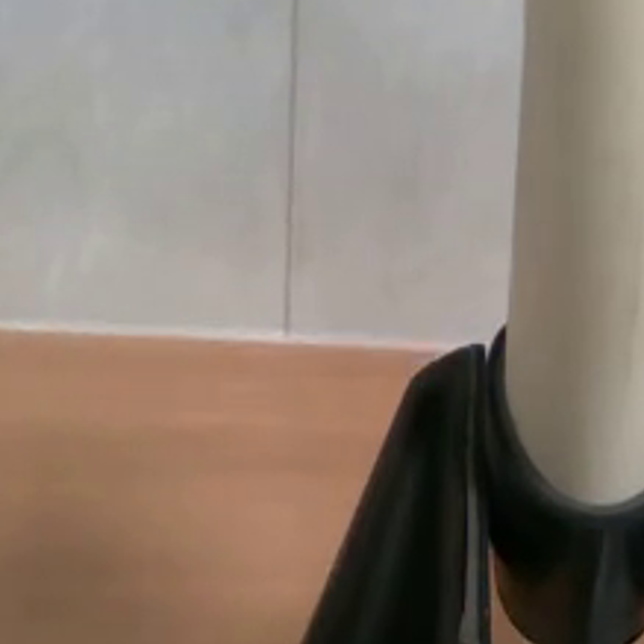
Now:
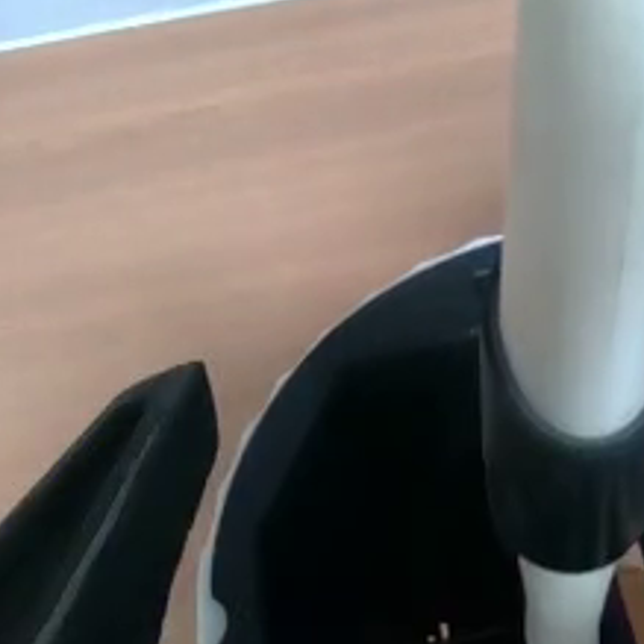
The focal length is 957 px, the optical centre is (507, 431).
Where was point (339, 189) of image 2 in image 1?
hidden
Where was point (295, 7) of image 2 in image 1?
[334, 354]
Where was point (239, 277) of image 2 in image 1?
[258, 584]
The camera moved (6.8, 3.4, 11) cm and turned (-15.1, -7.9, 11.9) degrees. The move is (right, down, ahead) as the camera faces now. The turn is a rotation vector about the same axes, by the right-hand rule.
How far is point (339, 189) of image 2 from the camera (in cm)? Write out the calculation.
Match in image 1: hidden, so can't triangulate
Depth ≈ 49.0 cm
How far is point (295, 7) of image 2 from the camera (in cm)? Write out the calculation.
Match in image 1: (334, 354)
Lens distortion: small
With the camera's turn undone = (334, 354) rotated by (15.1, 7.9, -11.9) degrees = (423, 119)
Shift in x = 423 - 295 = 128 px
Pixels from centre = 423 - 507 = -84 px
Depth = (focal length · move right - pixels from centre · move ahead) / shift = (957 · 6.8 - (-84) · 11) / 128 = (6507.6 - (-924)) / 128 = 7431.6 / 128 = 58.1 cm
